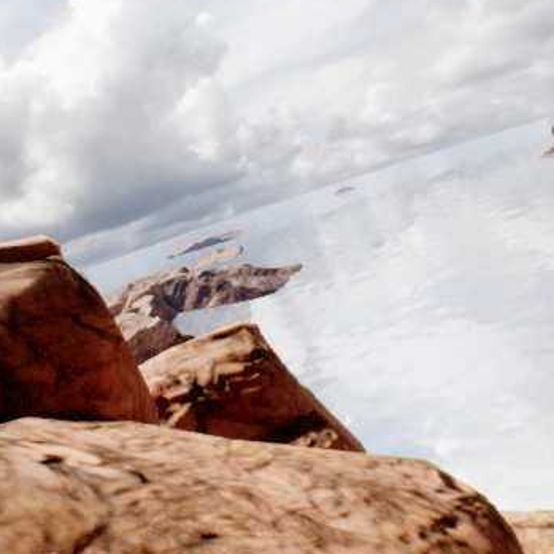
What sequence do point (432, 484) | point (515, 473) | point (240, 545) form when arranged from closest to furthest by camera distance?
point (240, 545) < point (432, 484) < point (515, 473)

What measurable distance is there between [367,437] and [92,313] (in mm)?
47113

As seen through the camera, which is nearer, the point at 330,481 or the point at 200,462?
the point at 200,462

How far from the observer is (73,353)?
34.0 feet

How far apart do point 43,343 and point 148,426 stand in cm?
282

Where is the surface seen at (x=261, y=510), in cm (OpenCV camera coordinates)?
(-26, 285, 656)

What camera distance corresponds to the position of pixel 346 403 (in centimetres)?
6244

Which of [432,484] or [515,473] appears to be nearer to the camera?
[432,484]

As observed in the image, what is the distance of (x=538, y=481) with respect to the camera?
42.8m

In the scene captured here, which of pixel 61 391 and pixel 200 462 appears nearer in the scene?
pixel 200 462

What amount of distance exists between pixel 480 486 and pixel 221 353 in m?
26.1

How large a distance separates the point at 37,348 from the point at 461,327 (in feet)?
234

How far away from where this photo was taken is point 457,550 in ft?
23.4

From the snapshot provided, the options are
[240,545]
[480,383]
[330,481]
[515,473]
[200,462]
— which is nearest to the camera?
[240,545]

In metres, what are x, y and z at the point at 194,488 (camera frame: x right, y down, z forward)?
(-1.11, 2.67, 6.63)

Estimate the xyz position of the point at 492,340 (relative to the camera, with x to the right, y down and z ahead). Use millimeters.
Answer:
(25539, 7473, 68167)

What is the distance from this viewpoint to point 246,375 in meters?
28.0

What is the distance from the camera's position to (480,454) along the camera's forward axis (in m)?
47.5

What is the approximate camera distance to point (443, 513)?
26.8ft

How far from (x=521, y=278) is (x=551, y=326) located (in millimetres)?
20786

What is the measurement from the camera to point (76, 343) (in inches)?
420

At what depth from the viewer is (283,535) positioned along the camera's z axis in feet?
19.9

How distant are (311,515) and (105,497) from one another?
2668 mm
